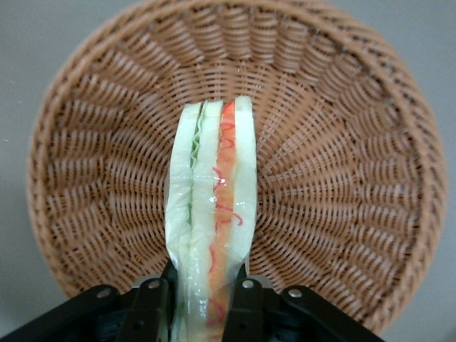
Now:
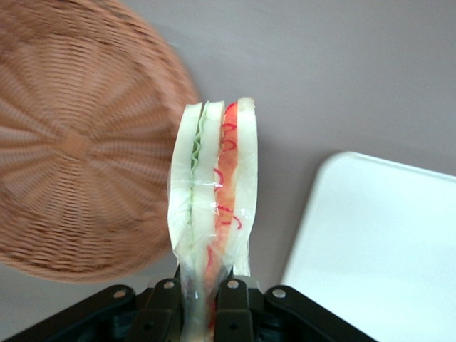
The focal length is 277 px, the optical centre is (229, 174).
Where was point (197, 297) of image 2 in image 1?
moved
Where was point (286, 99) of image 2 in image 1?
out of view
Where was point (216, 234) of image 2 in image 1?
moved
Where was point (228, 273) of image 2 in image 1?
on the gripper
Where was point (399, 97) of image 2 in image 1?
out of view
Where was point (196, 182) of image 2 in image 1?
moved
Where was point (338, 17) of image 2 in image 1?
out of view
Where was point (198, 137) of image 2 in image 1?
moved
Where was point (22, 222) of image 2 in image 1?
[115, 259]
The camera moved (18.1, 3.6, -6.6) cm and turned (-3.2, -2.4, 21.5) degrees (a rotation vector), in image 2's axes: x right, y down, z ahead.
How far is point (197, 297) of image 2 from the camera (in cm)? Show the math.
Match in image 1: it moved, so can't triangulate
Depth: about 12.1 cm
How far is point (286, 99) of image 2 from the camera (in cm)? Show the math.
Match in image 1: out of view, so can't triangulate
Depth: about 30.0 cm
